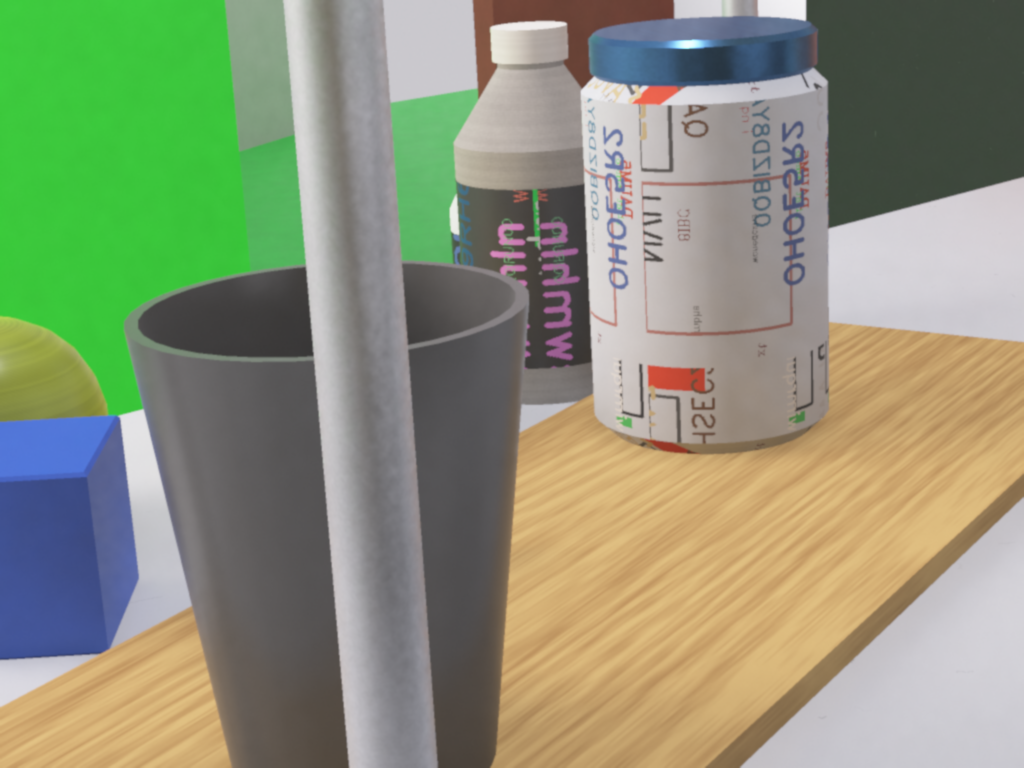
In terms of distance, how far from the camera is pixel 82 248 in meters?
1.906

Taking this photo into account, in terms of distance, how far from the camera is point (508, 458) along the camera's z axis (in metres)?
0.418

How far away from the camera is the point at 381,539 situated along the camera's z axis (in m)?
0.312

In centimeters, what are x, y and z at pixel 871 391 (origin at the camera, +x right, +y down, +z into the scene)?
(13.7, 0.3, 71.5)

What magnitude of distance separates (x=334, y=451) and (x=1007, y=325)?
574mm

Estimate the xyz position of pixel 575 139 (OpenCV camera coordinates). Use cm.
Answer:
(2.4, -9.4, 72.5)

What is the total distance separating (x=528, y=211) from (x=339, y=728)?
1.139ft

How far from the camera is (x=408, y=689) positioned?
0.320 m

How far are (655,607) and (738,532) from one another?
6.2 cm

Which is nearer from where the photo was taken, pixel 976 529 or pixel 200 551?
pixel 200 551

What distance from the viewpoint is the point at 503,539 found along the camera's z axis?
425 millimetres

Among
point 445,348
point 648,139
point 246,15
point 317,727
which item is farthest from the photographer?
point 246,15

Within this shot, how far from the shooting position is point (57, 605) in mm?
534

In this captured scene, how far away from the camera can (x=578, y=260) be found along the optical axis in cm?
73.6

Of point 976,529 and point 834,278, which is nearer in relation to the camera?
point 976,529

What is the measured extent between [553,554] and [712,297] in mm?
114

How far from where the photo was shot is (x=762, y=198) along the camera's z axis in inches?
24.61
